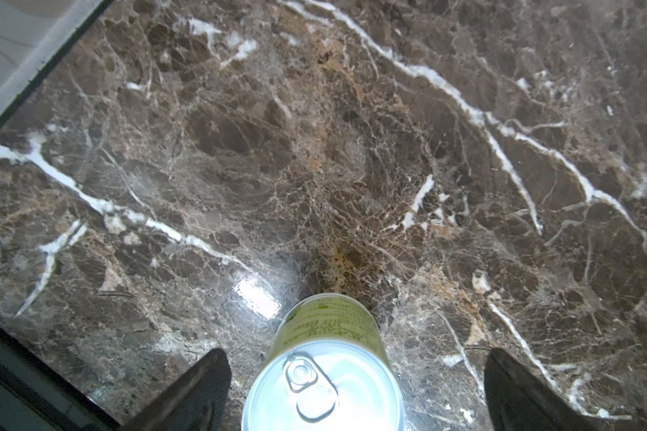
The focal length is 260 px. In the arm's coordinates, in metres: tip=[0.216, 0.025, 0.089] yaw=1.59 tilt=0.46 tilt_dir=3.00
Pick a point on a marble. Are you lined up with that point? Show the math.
Marble: at (453, 156)
Going straight down, the gripper lands at: (347, 330)
Offset right in the image ≈ 0.079 m
Offset up in the image ≈ 0.092 m
Image right, in the arm's axes = (cos(yaw), sin(yaw)) = (cos(1.59), sin(1.59)) = (-0.019, 1.000)
Image up, in the arm's axes = (-sin(yaw), cos(yaw)) = (-1.000, -0.019)
Move = offset right × image right + offset up × image up = 0.079 × (-0.019, 1.000) + 0.092 × (-1.000, -0.019) = (-0.094, 0.077) m
New position = tip + move = (0.216, 0.025) + (-0.094, 0.077) = (0.122, 0.102) m
Distance to move = √((-0.094)² + 0.077²) = 0.122 m
Lined up (within 0.02 m)? 0.122 ≥ 0.02, so no
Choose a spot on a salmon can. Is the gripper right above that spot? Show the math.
Salmon can: at (323, 398)
Going straight down, the gripper lands at: (347, 330)
Offset right in the image ≈ -0.011 m
Offset up in the image ≈ -0.026 m
Image right, in the arm's axes = (cos(yaw), sin(yaw)) = (cos(1.59), sin(1.59)) = (-0.019, 1.000)
Image up, in the arm's axes = (-sin(yaw), cos(yaw)) = (-1.000, -0.019)
Move = offset right × image right + offset up × image up = -0.011 × (-0.019, 1.000) + (-0.026) × (-1.000, -0.019) = (0.026, -0.011) m
New position = tip + move = (0.216, 0.025) + (0.026, -0.011) = (0.242, 0.014) m
Distance to move = √(0.026² + (-0.011)²) = 0.028 m
Lined up (within 0.02 m)? 0.028 ≥ 0.02, so no
